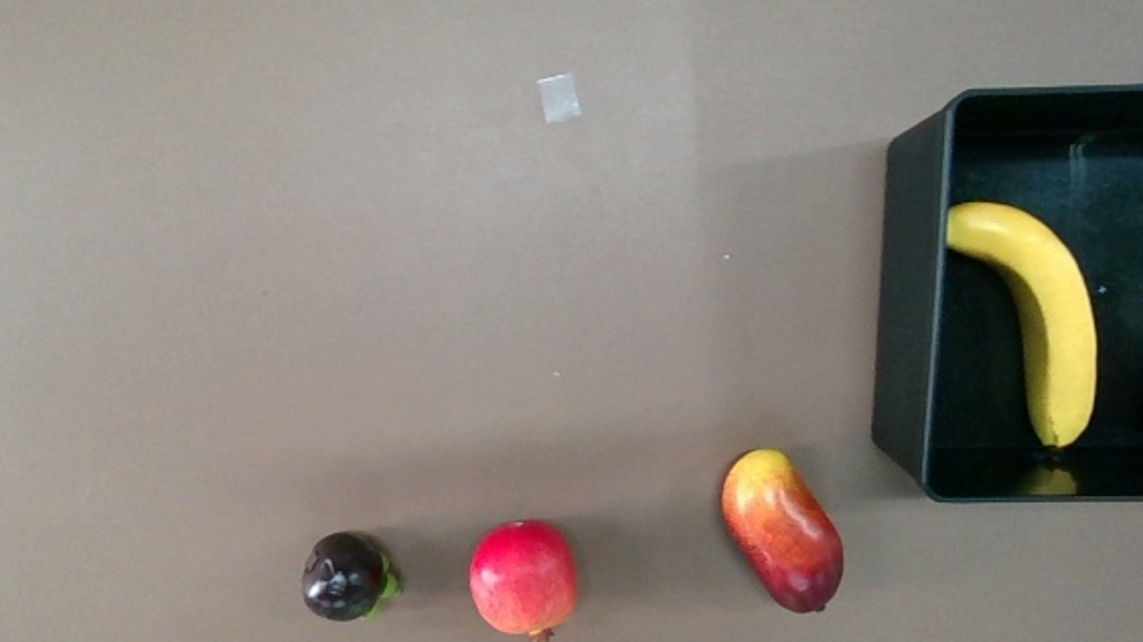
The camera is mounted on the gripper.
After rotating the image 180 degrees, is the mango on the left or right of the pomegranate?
left
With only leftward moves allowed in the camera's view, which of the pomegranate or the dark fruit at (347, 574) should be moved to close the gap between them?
the pomegranate
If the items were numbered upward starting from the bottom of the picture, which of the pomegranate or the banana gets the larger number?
the banana
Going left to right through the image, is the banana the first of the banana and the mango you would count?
no
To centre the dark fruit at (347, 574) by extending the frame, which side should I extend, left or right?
left
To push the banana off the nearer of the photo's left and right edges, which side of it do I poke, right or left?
left
